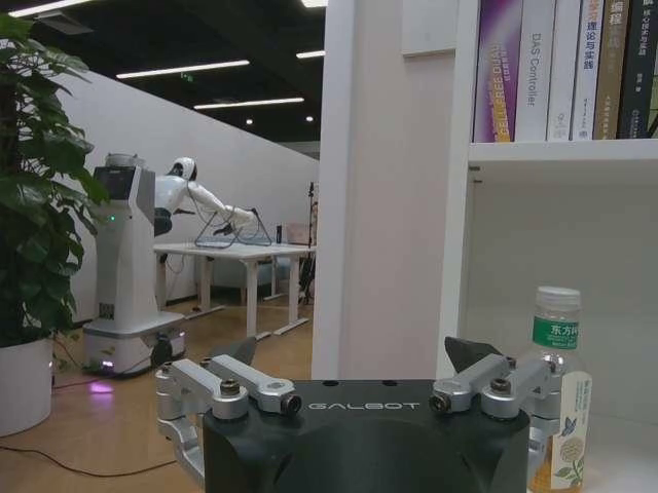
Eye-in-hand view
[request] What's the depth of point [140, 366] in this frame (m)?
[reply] 2.430 m
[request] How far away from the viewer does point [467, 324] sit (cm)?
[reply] 63.5 cm
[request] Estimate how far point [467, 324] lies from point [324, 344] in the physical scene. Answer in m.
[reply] 0.248 m
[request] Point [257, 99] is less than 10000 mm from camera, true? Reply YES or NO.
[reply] YES
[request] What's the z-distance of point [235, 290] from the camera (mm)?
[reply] 4869 mm
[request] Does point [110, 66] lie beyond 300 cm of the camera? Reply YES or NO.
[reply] YES
